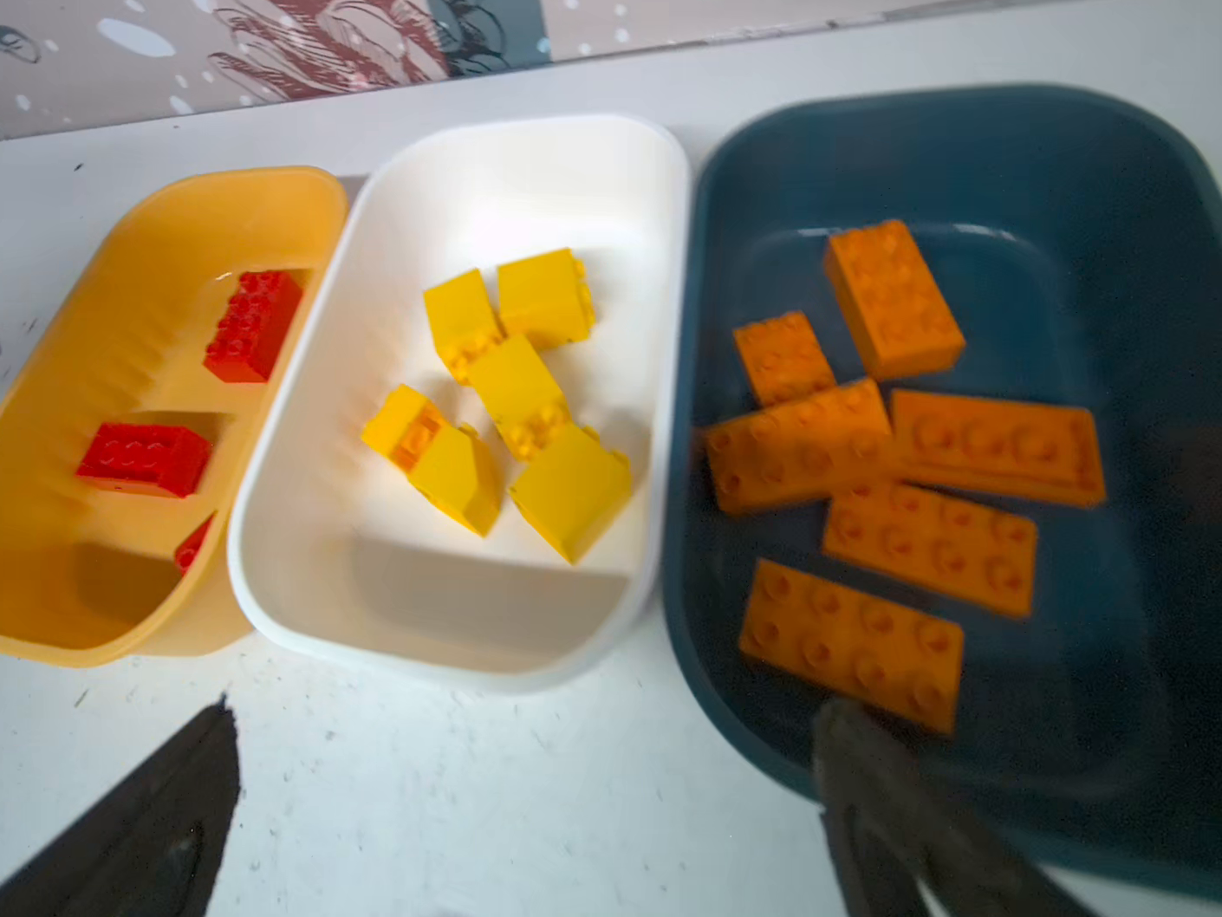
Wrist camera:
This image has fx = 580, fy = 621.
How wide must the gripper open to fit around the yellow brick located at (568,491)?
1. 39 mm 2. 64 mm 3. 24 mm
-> 1
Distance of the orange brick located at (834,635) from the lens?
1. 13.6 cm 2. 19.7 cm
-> 2
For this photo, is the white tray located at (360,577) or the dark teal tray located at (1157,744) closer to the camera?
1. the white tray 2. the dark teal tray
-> 2
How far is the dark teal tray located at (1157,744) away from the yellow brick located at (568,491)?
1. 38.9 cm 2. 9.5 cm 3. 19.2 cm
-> 3
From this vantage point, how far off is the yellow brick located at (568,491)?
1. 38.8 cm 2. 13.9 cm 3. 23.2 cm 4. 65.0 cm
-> 3
